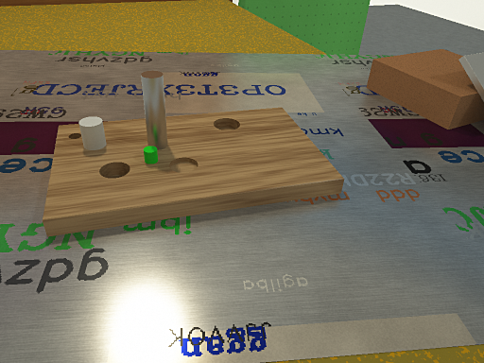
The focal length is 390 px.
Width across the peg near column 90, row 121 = 1.4 cm
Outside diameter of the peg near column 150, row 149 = 0.8 cm
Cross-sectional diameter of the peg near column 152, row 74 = 1.3 cm
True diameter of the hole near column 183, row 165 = 1.8 cm
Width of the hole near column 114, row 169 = 1.8 cm
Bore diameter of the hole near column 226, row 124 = 2.0 cm
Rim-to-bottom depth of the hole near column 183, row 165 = 0.3 cm
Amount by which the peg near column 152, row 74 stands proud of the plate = 4.9 cm
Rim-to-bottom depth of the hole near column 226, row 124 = 0.8 cm
